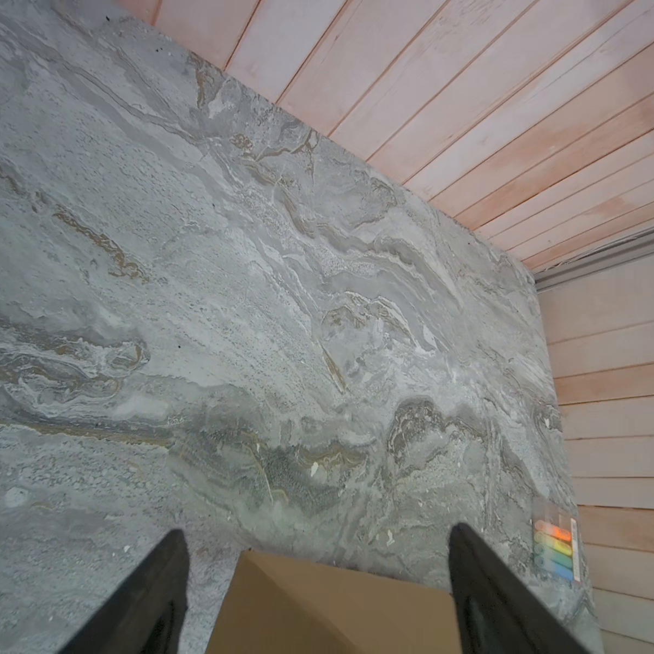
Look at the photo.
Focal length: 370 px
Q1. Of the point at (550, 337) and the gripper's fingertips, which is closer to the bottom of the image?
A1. The gripper's fingertips.

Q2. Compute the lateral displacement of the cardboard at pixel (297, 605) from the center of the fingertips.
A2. Left: 7 millimetres.

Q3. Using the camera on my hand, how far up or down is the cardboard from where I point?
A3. Down: 81 millimetres.

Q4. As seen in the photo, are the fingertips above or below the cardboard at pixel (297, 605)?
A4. Above.

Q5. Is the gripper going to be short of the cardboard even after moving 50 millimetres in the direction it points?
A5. Nope.

